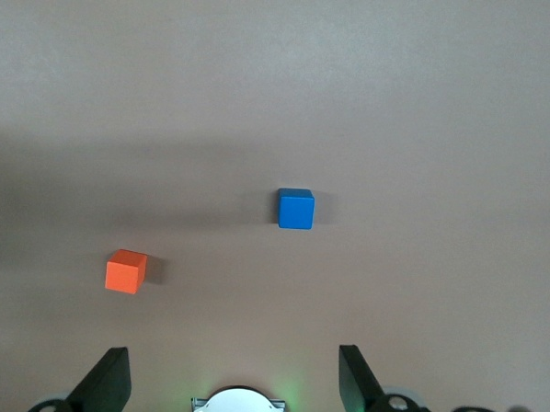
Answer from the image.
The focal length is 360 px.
### If I'm looking through this camera, how far away is the orange cube?
55.4 cm

### What distance lies between the blue block and the tips of the gripper?
36.7 cm

### How far is the orange cube laterally from where the fingertips are?
Left: 19.2 cm

